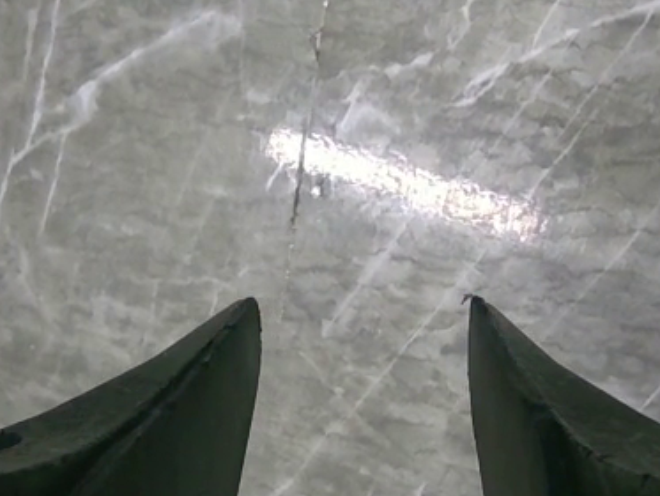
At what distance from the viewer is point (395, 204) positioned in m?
0.253

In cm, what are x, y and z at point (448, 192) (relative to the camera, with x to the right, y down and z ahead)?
(4.2, -2.0, 24.1)

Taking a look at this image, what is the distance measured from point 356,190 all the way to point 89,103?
0.446 feet

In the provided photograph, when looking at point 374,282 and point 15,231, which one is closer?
point 374,282

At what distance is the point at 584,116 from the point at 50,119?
0.792 feet

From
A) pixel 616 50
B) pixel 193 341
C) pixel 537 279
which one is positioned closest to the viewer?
pixel 193 341

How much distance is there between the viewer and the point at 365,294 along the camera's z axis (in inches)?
10.66

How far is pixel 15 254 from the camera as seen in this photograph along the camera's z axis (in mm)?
372

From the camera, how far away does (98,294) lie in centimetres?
34.9

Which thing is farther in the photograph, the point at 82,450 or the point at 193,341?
the point at 193,341

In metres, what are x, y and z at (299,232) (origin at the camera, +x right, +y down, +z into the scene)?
(-0.011, -0.006, 0.278)

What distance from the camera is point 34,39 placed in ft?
1.055

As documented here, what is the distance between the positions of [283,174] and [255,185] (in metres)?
0.015

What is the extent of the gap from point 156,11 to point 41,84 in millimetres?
79

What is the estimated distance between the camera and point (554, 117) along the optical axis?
216mm

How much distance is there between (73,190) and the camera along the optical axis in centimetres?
33.7

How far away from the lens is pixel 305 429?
0.307m

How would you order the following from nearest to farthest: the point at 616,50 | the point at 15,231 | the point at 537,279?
the point at 616,50 < the point at 537,279 < the point at 15,231

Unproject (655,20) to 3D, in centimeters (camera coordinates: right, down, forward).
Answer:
(9.5, -6.6, 19.3)

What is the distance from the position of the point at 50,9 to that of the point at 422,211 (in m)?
0.191

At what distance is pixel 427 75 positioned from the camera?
23.3 cm

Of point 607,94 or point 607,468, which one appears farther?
point 607,94

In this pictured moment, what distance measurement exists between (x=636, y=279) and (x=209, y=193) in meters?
0.171
